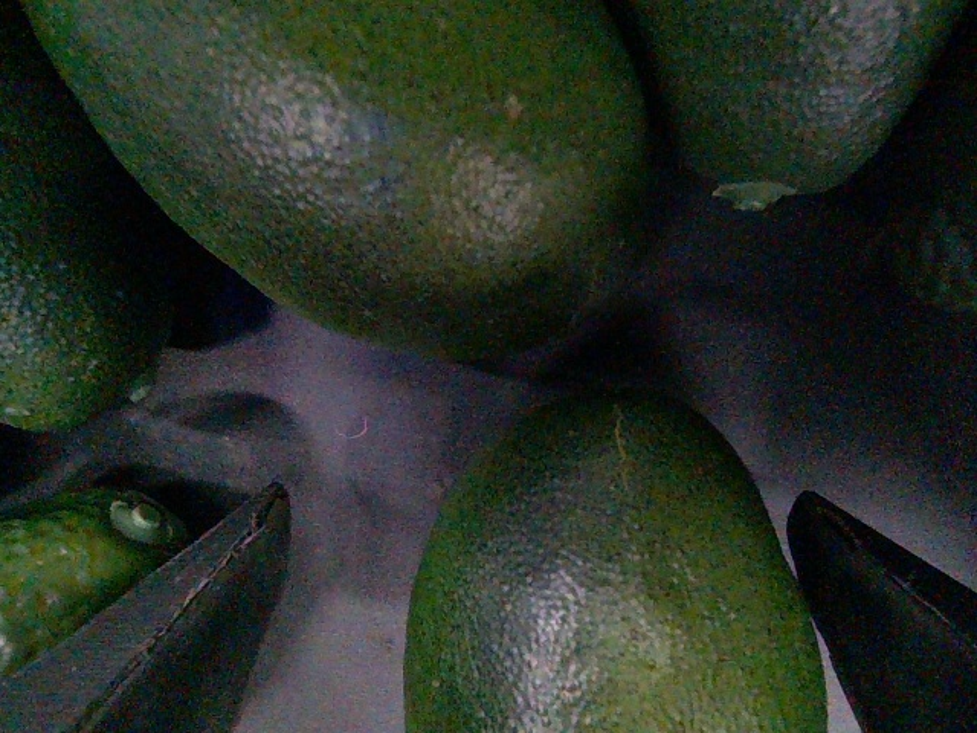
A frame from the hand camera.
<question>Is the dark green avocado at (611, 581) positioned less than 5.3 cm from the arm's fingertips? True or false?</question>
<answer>True.</answer>
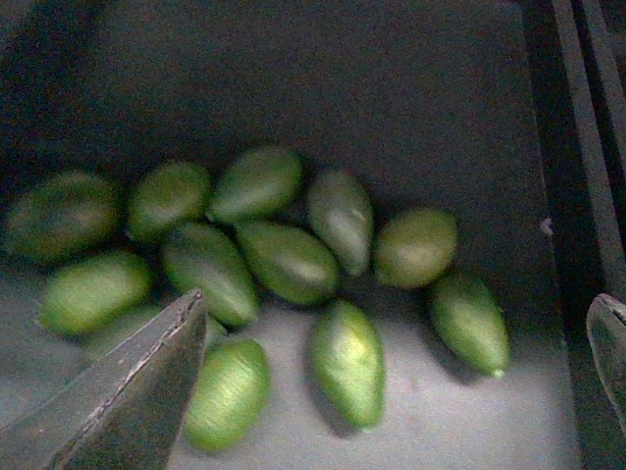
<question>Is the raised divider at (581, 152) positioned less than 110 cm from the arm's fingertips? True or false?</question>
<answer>True.</answer>
